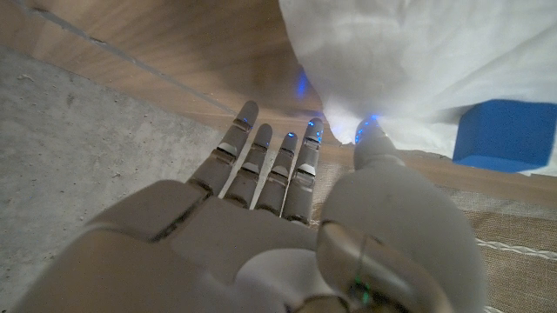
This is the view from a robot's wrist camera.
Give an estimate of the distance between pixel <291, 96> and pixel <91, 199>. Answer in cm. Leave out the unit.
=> 40.0
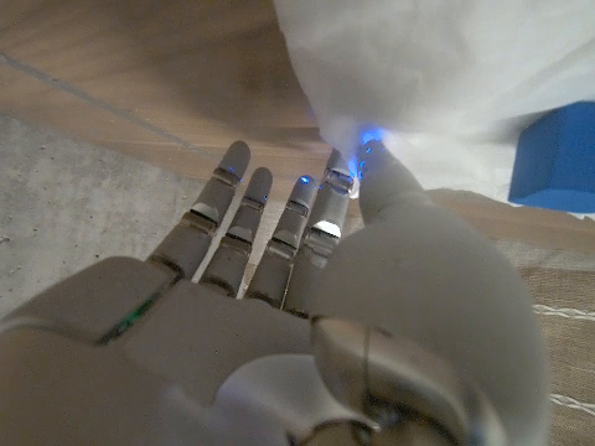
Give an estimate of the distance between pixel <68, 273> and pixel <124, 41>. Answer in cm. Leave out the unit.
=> 40.5
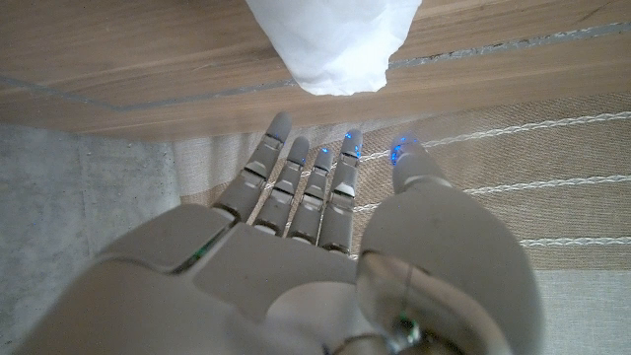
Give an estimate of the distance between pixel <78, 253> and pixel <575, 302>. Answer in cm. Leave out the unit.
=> 99.4
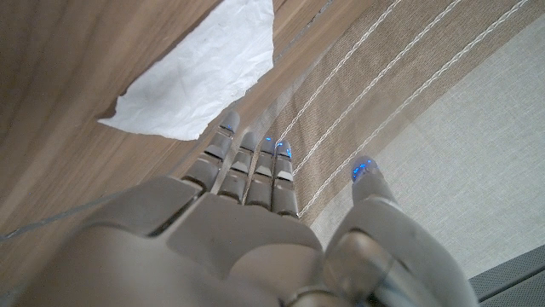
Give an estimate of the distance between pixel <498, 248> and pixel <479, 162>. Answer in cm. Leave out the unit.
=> 26.3
